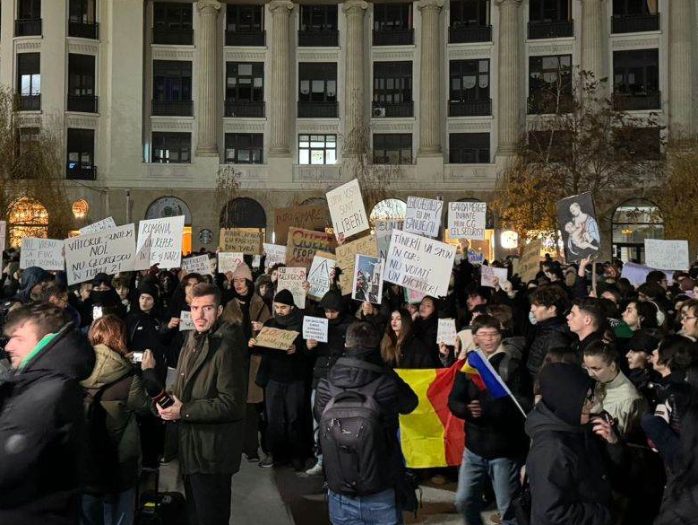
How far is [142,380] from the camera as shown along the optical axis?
630 cm

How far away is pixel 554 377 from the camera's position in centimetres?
523

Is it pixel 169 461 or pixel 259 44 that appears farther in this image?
pixel 259 44

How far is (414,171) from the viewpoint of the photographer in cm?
4785

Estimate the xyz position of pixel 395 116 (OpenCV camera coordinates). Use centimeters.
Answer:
(256, -807, 4929)

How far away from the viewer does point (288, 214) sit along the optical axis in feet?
89.0

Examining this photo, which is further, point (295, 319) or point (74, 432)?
point (295, 319)

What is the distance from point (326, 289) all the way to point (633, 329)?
5750 millimetres

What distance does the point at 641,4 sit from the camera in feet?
157

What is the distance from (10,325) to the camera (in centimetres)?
485

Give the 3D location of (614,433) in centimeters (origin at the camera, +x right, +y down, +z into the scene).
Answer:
(165, 106, 589)

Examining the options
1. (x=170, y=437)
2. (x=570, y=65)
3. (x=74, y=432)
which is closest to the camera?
(x=74, y=432)

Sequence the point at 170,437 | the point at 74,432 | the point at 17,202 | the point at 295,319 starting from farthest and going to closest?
the point at 17,202 > the point at 295,319 > the point at 170,437 > the point at 74,432

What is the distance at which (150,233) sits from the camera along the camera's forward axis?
14320mm

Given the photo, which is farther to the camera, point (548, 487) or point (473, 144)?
point (473, 144)

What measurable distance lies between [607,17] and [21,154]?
31018 millimetres

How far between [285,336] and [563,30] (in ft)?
138

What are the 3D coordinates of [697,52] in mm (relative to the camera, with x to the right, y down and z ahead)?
(17791, -10783, 46631)

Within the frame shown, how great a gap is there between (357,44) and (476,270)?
31.0 metres

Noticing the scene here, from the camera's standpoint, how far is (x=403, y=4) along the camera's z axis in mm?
49973

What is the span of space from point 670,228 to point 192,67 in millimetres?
25980

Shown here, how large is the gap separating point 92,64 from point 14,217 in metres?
11.5

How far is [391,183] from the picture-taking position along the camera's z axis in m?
46.9
